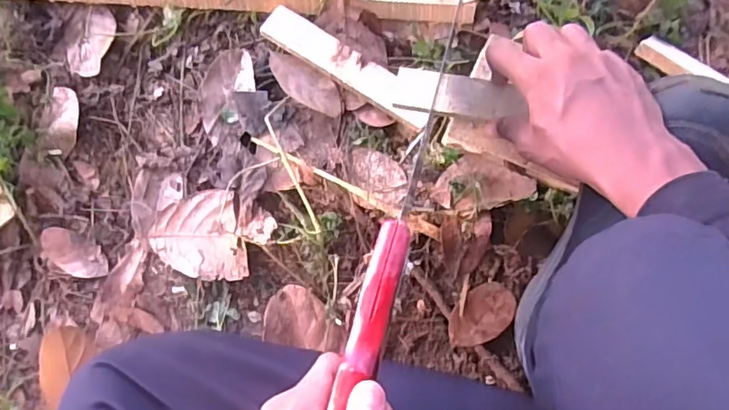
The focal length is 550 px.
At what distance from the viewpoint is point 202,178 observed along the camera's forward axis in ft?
1.713

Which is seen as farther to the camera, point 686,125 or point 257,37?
point 257,37

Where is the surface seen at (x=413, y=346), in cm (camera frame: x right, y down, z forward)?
(4.5, 12.8, 50.6)

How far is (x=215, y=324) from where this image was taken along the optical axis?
1.682 ft

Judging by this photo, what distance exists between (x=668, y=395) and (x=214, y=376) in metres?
0.286

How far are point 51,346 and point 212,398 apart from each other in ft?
0.781

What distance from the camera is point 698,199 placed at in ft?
0.985

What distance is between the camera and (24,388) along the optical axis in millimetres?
531

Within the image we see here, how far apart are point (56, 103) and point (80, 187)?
0.087 meters

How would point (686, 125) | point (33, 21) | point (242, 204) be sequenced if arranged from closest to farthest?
point (686, 125) < point (242, 204) < point (33, 21)

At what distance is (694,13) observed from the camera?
49.1cm

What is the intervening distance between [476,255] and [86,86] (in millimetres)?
417

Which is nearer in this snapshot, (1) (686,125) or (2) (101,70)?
(1) (686,125)

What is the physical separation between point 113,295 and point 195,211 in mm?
122

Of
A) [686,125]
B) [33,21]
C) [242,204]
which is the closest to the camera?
[686,125]

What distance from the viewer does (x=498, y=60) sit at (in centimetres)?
39.0

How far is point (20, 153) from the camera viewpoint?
534 mm

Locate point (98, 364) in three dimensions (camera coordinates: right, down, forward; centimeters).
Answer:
(-18.5, 11.1, 37.6)

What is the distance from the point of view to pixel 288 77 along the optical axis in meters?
0.494

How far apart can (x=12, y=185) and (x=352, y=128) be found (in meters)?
0.347

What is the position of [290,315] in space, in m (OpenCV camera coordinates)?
(-0.069, 0.103, 0.513)

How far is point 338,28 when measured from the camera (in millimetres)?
518
